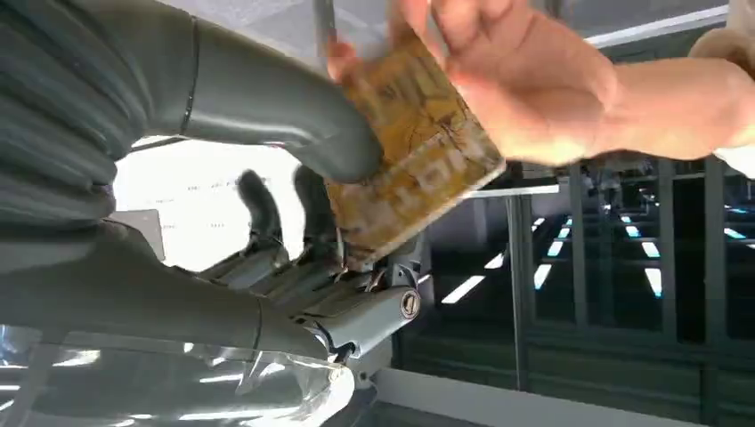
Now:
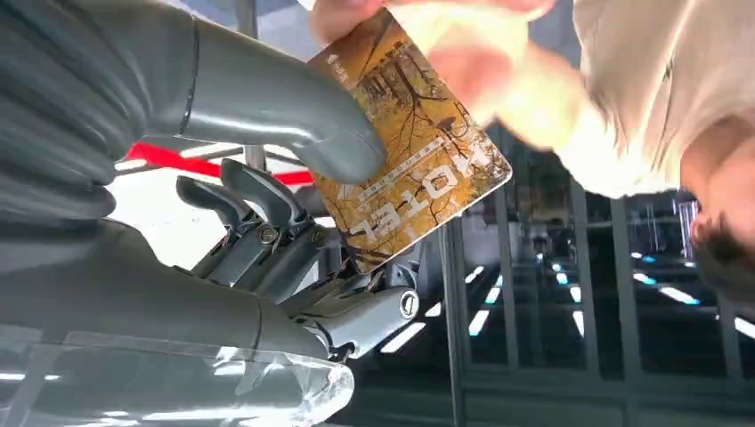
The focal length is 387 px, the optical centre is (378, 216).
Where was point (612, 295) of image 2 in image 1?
[696, 250]
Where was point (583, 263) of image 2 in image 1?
[665, 217]
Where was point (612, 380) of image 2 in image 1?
[692, 342]
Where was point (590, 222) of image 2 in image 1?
[677, 174]
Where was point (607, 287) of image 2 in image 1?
[688, 240]
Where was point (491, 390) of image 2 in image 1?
[555, 343]
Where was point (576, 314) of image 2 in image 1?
[650, 271]
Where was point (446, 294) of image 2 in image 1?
[511, 248]
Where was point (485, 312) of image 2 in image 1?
[547, 266]
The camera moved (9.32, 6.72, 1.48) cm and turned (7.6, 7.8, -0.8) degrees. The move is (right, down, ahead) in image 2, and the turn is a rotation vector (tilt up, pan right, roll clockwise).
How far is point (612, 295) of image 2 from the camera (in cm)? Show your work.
Match in image 1: (696, 250)
Lens distortion: small
Corrected for the turn = (696, 250) rotated by (-7.6, -7.8, 0.8) degrees = (621, 301)
Parallax in x = 621 − 612 = 9 px, too small to triangulate
Depth by eye ≈ 316.6 cm
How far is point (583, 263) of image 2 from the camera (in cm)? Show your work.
Match in image 1: (665, 217)
Lens distortion: small
Corrected for the turn = (665, 217) rotated by (-7.6, -7.8, 0.8) degrees = (592, 270)
Parallax in x = 592 − 583 = 9 px, too small to triangulate
Depth by eye ≈ 327.4 cm
